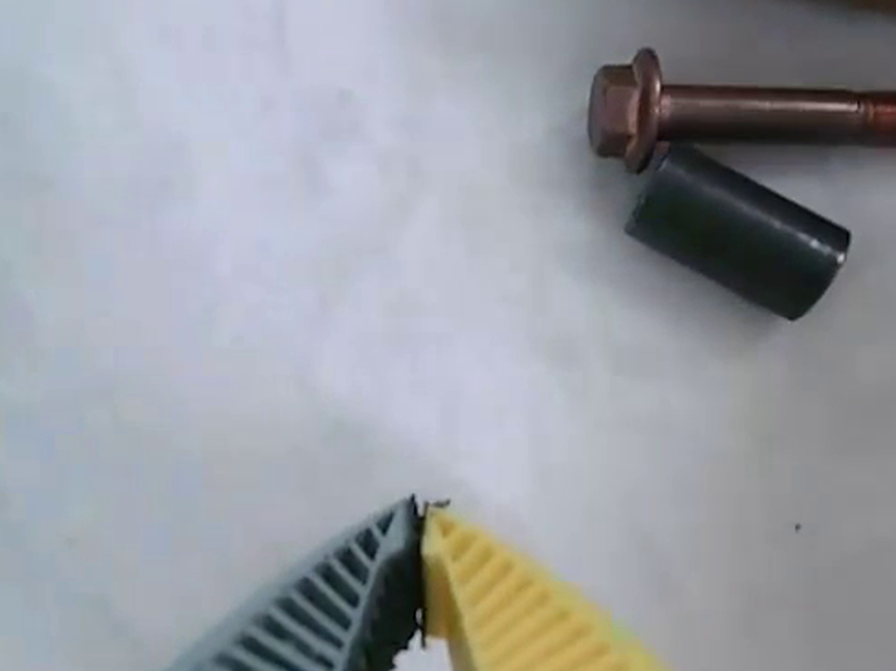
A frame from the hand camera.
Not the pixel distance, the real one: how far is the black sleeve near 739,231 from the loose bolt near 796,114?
~26 millimetres.
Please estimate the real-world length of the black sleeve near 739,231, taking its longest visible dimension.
~35 millimetres.
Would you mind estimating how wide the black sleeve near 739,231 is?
~18 millimetres.
